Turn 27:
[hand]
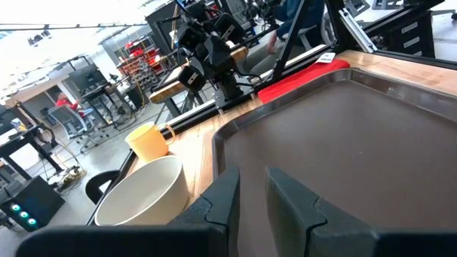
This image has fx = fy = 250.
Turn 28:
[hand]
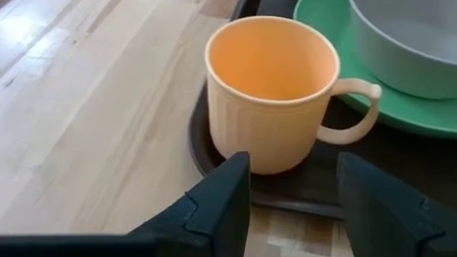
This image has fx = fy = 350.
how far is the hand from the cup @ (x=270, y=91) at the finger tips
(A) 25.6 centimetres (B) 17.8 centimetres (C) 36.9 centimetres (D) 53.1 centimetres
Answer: (B) 17.8 centimetres
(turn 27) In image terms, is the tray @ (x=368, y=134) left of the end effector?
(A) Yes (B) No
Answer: (B) No
